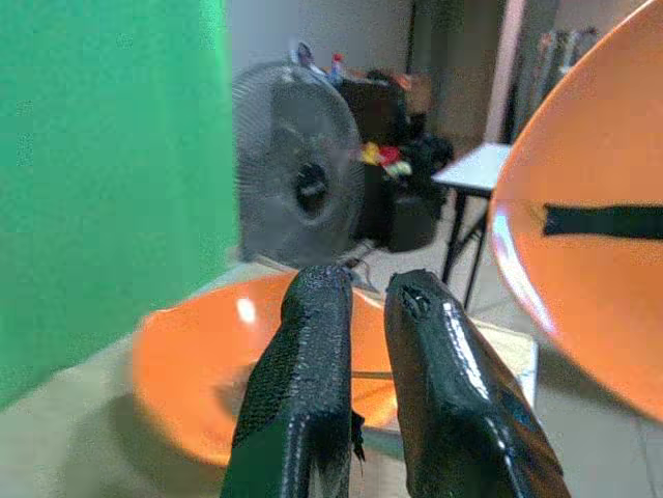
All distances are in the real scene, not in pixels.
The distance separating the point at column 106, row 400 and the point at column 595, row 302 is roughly 0.343 metres.
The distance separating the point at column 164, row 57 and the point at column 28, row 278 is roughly 0.217 metres.
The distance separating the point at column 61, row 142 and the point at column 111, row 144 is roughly 0.040 metres.
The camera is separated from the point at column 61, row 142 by 0.311 metres.
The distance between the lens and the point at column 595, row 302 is 0.178 metres.
